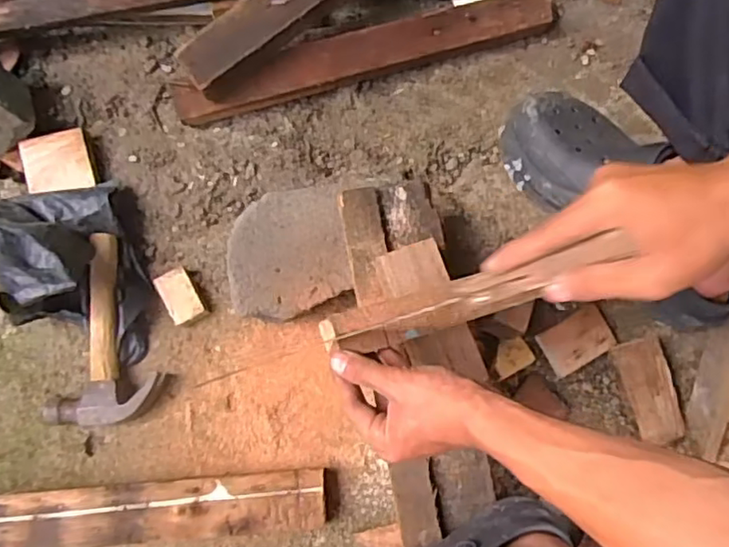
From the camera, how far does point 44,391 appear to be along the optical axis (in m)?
0.72

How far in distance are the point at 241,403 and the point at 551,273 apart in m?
0.45

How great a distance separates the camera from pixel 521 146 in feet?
1.84

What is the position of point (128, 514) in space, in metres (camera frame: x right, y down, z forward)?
(-0.237, 0.244, 0.636)

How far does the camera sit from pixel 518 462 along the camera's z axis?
1.252ft

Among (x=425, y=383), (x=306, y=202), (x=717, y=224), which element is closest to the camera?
(x=717, y=224)

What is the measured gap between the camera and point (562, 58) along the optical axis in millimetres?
796

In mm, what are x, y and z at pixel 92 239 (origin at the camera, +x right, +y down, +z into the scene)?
(-305, -38, 711)

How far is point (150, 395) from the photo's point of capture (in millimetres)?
691

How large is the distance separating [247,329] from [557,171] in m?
0.39

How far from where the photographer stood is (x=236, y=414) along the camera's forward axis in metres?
0.70

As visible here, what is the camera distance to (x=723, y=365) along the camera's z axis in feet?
1.93

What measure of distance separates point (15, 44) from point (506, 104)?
63.2cm

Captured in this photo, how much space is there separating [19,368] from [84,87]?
357mm

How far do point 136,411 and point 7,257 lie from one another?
0.20m

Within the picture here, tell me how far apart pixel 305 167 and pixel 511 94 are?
28.6 cm

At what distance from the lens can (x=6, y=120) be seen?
0.73m

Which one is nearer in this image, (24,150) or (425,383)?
(425,383)

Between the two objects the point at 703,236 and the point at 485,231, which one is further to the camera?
the point at 485,231

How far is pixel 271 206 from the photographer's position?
2.212 ft

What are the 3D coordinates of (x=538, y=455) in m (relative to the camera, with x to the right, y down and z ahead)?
(0.109, 0.114, 0.373)

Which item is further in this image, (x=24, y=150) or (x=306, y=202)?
(x=24, y=150)

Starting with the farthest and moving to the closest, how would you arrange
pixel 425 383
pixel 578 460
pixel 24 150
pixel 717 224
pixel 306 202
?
pixel 24 150 > pixel 306 202 > pixel 425 383 > pixel 578 460 > pixel 717 224
